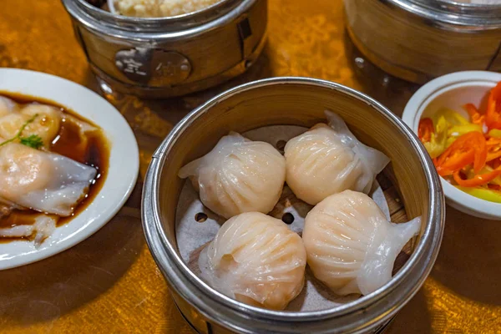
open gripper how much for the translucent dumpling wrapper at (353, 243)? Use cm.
Probably around 4.9 cm.

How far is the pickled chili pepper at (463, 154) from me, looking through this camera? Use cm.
Somewhere near 39.3 cm.

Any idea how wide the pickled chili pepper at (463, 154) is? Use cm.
Probably around 2.1 cm.

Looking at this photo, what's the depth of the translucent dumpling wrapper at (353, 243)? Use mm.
351 mm.

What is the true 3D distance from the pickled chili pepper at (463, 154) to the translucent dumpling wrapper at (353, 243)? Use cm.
Close to 9.1 cm.

